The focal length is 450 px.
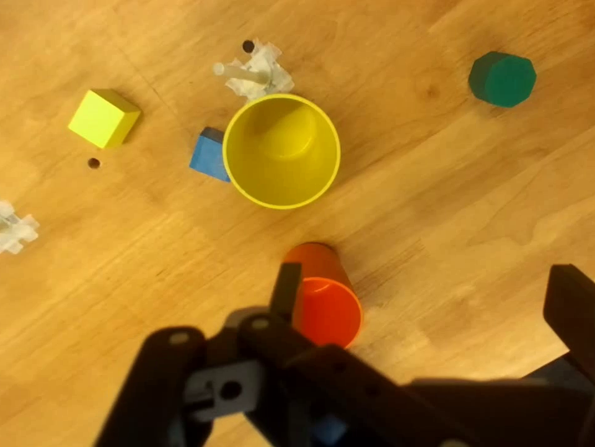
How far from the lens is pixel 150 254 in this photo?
0.43 meters

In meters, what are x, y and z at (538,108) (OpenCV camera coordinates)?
(0.207, -0.099, 0.375)

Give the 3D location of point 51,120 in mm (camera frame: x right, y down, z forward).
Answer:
(-193, -82, 379)

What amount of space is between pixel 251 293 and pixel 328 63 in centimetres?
22.4

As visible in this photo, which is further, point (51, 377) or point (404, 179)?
point (51, 377)

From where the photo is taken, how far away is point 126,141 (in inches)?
15.22

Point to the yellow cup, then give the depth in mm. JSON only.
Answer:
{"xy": [281, 152], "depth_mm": 387}

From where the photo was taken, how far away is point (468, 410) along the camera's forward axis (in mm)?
85

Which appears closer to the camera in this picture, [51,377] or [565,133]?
[565,133]

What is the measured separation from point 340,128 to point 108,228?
0.22m

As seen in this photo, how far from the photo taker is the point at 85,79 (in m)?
0.37

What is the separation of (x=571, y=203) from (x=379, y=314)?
21.4cm

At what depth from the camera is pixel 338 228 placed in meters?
0.42

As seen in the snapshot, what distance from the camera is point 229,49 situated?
35.7cm

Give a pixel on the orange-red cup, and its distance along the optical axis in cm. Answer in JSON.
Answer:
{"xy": [331, 310], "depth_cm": 40.2}

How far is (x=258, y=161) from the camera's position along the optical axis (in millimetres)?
366

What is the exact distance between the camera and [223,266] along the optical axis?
0.43 metres

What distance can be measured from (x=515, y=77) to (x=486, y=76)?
21mm

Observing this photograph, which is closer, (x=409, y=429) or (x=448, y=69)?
(x=409, y=429)
